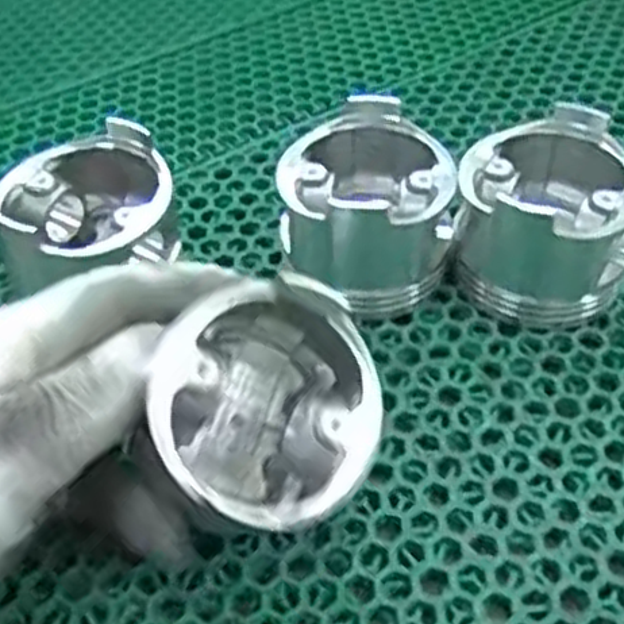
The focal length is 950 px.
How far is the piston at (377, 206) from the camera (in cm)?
38.7
